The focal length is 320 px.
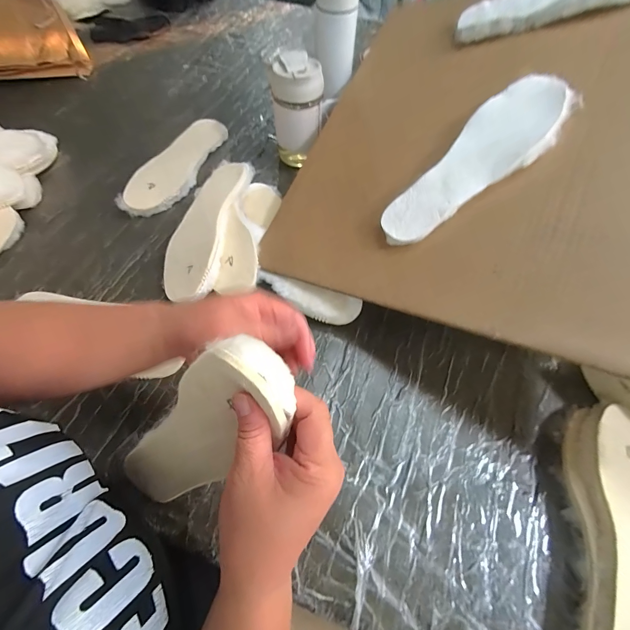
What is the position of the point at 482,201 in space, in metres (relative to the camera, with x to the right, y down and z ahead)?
(0.194, -0.132, 0.371)

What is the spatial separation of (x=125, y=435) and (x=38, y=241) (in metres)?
0.358

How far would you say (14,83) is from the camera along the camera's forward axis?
0.669 metres

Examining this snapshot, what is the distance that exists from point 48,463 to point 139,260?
340 millimetres

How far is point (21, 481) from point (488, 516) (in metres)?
0.403

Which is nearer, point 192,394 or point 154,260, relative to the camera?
point 192,394

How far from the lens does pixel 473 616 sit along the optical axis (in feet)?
0.969

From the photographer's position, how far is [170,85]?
735mm

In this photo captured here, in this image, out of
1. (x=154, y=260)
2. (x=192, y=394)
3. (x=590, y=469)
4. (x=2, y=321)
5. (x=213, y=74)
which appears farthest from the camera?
(x=213, y=74)

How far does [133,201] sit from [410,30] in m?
0.513

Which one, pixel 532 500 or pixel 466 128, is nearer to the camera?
pixel 532 500

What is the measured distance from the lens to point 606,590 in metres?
0.284

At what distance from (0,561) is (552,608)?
0.434m

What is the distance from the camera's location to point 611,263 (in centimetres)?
30.5

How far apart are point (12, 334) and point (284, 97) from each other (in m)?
0.474

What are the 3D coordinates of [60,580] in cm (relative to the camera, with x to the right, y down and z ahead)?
(-15.2, 15.9, 19.2)

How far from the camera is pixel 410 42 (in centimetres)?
49.1

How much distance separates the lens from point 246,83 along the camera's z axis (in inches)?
29.75

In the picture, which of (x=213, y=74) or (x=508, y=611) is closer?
(x=508, y=611)

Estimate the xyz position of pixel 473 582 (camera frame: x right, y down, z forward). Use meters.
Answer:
(0.151, 0.256, 0.307)

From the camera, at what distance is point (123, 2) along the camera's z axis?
2.952 feet

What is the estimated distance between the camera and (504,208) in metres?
0.354

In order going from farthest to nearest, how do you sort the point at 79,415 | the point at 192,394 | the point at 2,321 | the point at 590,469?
the point at 79,415, the point at 590,469, the point at 2,321, the point at 192,394
